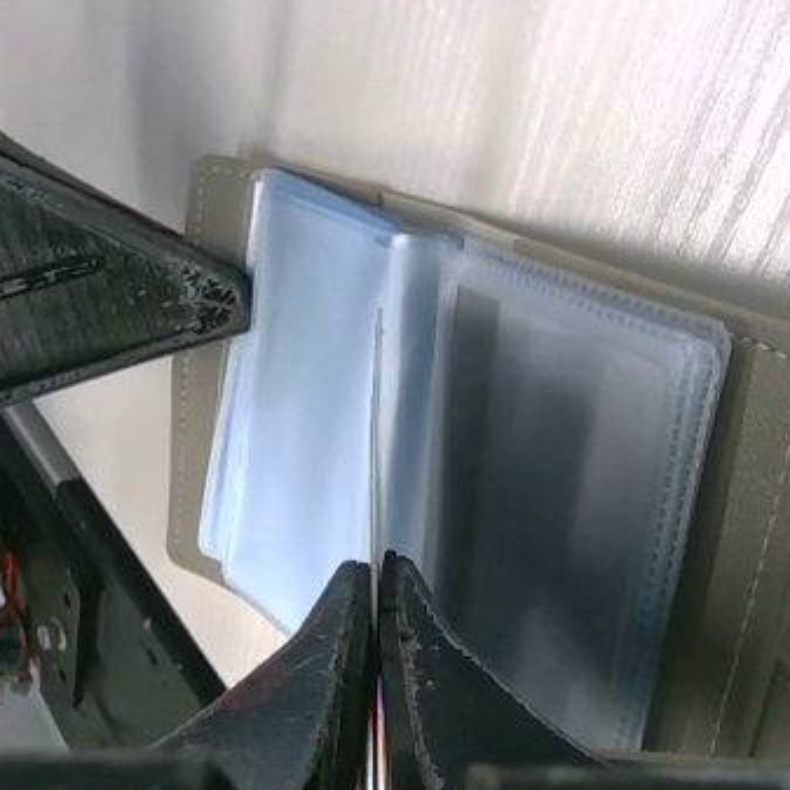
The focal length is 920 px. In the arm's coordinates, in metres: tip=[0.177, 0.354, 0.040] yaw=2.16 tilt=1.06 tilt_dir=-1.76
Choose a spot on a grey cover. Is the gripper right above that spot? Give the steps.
Grey cover: at (568, 481)
Where the gripper would land: (474, 553)
Error right in the image ≈ 0.020 m
Error up in the image ≈ 0.017 m
Image right, in the arm's axes = (cos(yaw), sin(yaw)) = (cos(2.16), sin(2.16)) = (-0.556, 0.831)
Image up, in the arm's axes = (-sin(yaw), cos(yaw)) = (-0.831, -0.556)
Move = error right × image right + error up × image up = 0.020 × (-0.556, 0.831) + 0.017 × (-0.831, -0.556) = (-0.025, 0.007) m
Target = tip + move = (0.177, 0.354) + (-0.025, 0.007) = (0.152, 0.361) m
Length of the move = √((-0.025)² + 0.007²) = 0.026 m
Lined up (within 0.02 m)? 0.026 ≥ 0.02, so no
